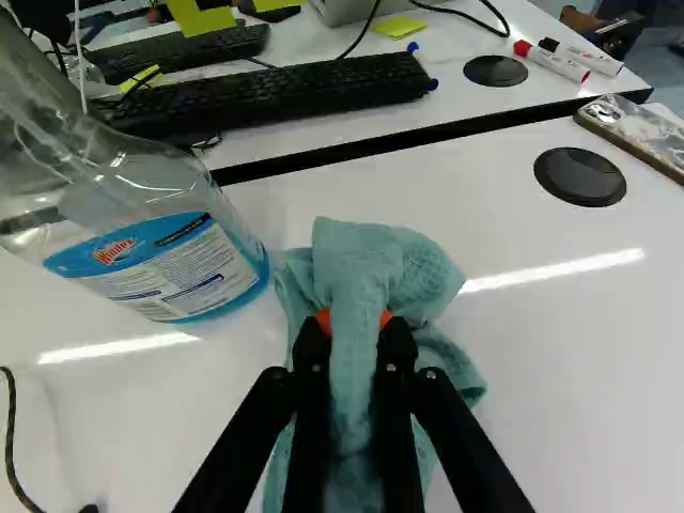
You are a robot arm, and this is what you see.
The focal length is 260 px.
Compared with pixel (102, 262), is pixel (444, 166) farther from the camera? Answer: Yes
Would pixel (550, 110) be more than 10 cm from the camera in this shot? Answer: Yes
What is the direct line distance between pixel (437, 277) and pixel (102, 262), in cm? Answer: 19.5
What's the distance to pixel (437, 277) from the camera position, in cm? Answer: 16.5
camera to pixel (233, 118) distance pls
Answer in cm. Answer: 34.1
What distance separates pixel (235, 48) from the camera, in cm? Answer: 45.1
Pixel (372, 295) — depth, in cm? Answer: 13.1
